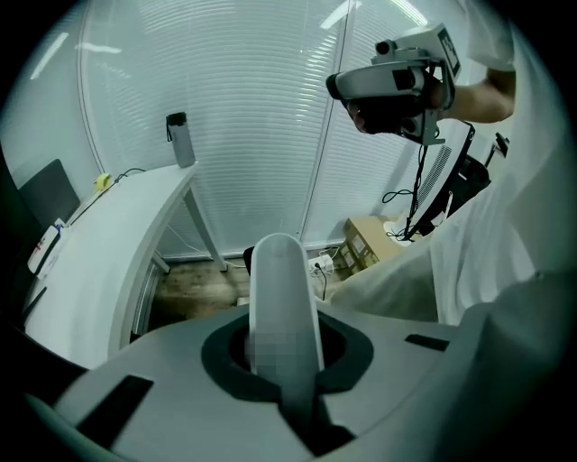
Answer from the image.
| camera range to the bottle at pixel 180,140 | 35.3 cm. |
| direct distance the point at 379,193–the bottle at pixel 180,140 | 115.3 cm. |
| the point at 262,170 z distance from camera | 62.6 cm. |
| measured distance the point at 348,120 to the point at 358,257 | 81.8 cm. |
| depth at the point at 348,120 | 50.5 cm. |
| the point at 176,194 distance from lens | 32.2 cm. |
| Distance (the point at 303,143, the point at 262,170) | 23.0 cm. |
